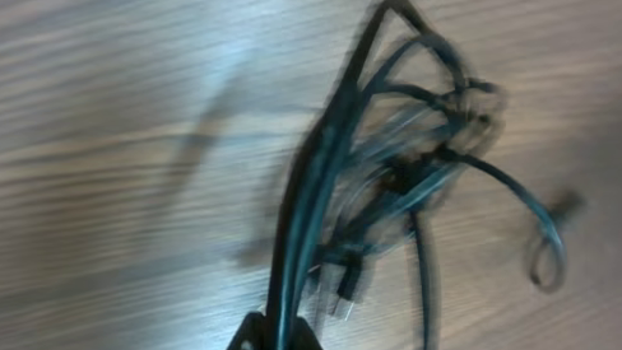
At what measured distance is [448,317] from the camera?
301 millimetres

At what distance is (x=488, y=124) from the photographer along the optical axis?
285 mm

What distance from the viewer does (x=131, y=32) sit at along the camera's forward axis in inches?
8.04

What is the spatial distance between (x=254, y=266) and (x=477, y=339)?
0.186 m

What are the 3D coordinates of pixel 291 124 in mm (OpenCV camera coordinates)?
(-12, -29, 239)

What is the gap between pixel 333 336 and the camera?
27.2 cm

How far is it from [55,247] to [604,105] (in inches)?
14.80

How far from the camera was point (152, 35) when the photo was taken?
20.8 centimetres

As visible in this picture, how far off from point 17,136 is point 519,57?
0.991ft

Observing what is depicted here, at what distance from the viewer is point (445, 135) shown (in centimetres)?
27.6

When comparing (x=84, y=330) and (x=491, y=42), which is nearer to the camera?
(x=84, y=330)

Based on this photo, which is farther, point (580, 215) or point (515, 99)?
point (580, 215)

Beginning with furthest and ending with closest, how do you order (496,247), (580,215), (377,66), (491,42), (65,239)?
1. (580,215)
2. (496,247)
3. (491,42)
4. (377,66)
5. (65,239)

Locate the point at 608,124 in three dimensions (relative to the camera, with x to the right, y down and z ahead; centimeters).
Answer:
(22.0, -3.7, 32.1)

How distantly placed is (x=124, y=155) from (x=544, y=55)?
27.7cm

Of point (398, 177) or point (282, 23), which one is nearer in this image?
point (282, 23)

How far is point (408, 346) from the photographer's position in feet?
0.964

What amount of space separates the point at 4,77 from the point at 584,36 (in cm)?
35.6

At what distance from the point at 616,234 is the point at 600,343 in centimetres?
9.6

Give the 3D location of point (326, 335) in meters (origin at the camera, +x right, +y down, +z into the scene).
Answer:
(0.010, 0.106, 0.270)

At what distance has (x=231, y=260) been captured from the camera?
9.44 inches

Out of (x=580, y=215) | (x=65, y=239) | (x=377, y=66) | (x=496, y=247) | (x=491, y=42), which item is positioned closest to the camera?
(x=65, y=239)

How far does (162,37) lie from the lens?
20.9cm
